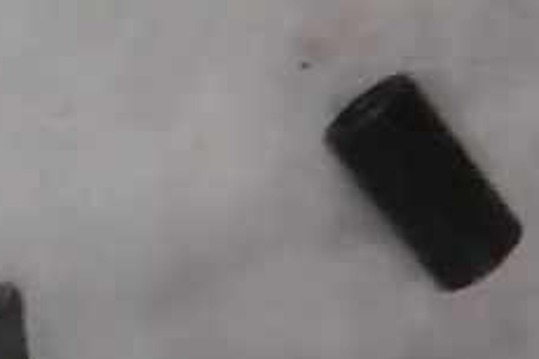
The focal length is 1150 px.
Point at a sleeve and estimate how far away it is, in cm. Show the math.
Position in the image: (425, 181)
Edges: (359, 97), (490, 274)
Size in the image = √((490 - 359)² + (274 - 97)²) = 220 px
Actual size ≈ 3.7 cm
Distance from the camera = focal length · actual size / size in the image = 1150 · 3.7 / 220 = 19.3 cm
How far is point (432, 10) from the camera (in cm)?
20.1
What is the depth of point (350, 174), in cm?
19.4
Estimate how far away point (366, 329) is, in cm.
19.3
